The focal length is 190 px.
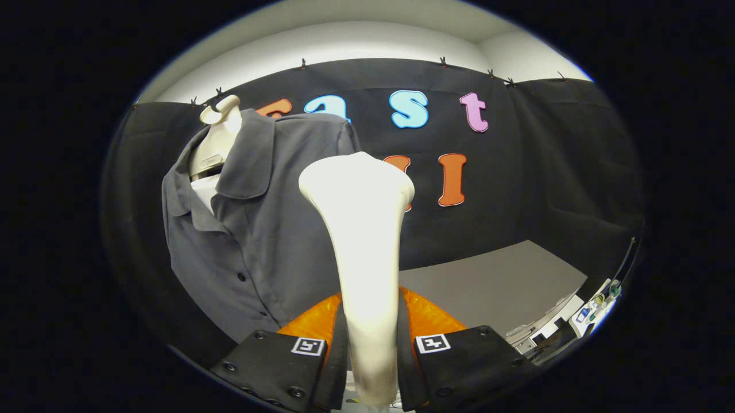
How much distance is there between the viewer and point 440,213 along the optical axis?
101.0 centimetres

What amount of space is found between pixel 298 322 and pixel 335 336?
0.025 meters

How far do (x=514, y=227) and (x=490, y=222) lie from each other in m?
0.273

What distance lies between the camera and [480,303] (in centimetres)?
31.2

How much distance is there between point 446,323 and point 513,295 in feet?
1.282

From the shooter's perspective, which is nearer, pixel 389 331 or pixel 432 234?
pixel 389 331

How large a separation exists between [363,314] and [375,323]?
0.010 meters

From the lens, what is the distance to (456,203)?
1005mm

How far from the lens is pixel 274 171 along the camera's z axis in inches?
8.36

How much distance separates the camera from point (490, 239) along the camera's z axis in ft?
3.593

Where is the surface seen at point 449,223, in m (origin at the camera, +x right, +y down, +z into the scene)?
(0.452, 0.063, 1.036)

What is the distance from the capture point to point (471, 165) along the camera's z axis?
3.109ft

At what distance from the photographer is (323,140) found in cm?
22.0

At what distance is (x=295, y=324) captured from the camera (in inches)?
3.22

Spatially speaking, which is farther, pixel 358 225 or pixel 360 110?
pixel 360 110

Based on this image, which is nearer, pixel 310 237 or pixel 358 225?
pixel 358 225

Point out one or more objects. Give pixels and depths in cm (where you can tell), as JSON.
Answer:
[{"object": "grey tabletop", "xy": [493, 281], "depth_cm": 37.4}, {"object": "grey button-up shirt", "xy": [252, 229], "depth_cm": 22.1}, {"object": "cream garment steamer", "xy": [364, 247], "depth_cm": 10.8}, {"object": "black cloth wall", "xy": [546, 172]}, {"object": "cream mannequin torso", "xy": [221, 137]}]

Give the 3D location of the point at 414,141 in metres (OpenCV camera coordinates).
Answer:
(0.212, -0.420, 0.876)
